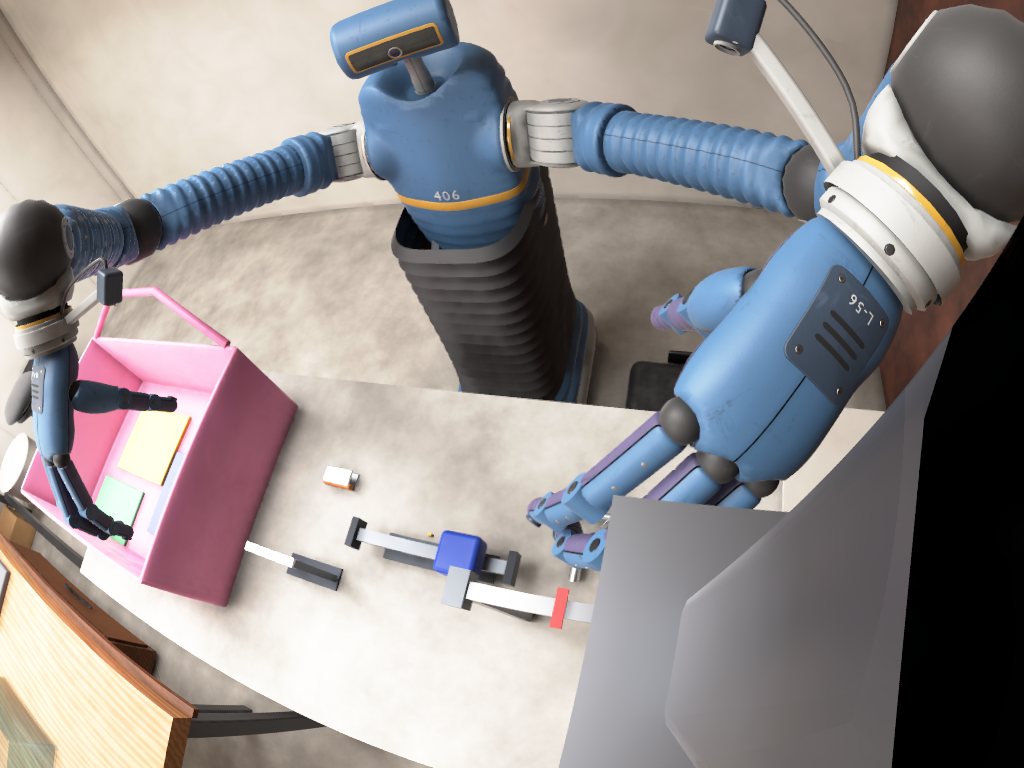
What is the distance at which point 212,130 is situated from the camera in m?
2.275

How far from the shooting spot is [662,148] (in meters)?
0.658

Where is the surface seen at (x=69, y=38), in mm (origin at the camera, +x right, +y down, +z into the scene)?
(-2629, -2053, 1609)

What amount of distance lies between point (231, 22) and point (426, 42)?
192.5cm

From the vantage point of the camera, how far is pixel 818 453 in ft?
2.307

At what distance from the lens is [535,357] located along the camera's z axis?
131.9 cm

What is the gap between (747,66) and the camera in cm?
150.3

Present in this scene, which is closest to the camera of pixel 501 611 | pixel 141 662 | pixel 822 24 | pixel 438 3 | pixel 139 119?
pixel 501 611

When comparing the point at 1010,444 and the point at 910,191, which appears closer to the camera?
the point at 1010,444

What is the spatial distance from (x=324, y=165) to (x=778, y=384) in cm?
101.4

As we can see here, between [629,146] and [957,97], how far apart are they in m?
0.678

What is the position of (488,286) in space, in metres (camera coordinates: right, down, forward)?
(-0.051, -0.210, 1.064)

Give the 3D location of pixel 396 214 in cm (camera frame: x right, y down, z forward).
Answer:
(-62.6, -91.9, 256.1)

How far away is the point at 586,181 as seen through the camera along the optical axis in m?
2.229

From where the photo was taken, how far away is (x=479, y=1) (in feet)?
5.005

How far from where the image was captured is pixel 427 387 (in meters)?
1.929

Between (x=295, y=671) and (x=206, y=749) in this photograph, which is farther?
(x=206, y=749)

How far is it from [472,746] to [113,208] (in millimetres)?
951

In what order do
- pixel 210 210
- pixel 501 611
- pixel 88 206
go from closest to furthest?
pixel 501 611
pixel 210 210
pixel 88 206

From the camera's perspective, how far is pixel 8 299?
259mm

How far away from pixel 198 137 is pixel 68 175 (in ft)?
3.917

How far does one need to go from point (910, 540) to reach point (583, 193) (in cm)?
249.0

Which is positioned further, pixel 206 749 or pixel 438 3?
pixel 206 749
